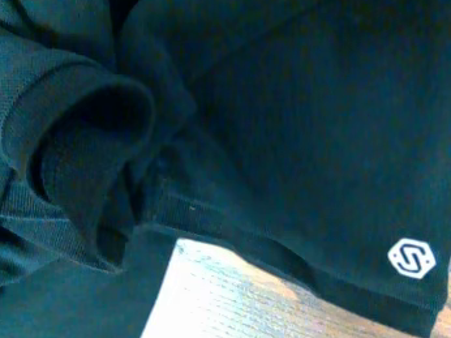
**Question:** Measuring x from the photo's centre, increasing to the left, is the logo's horizontal error positive or negative?
Options: positive | negative
**Answer:** negative

**Question:** Would turning the camera right swing it toward or away from the logo?
Options: away from | toward
**Answer:** toward

